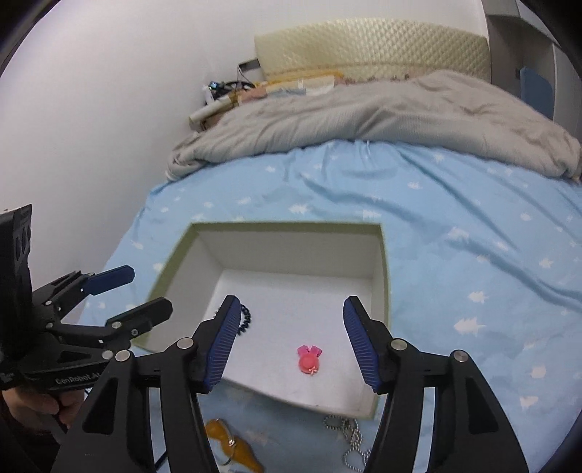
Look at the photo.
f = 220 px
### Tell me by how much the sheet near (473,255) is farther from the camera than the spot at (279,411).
2 inches.

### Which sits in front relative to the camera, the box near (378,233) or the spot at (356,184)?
The box near (378,233).

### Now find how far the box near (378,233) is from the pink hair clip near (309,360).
6 inches.

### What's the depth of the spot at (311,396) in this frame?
8 inches.

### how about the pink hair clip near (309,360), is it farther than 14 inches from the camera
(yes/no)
No.

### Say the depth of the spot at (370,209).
15 inches.

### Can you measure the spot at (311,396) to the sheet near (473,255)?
12 inches.

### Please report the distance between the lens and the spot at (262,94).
45 inches.

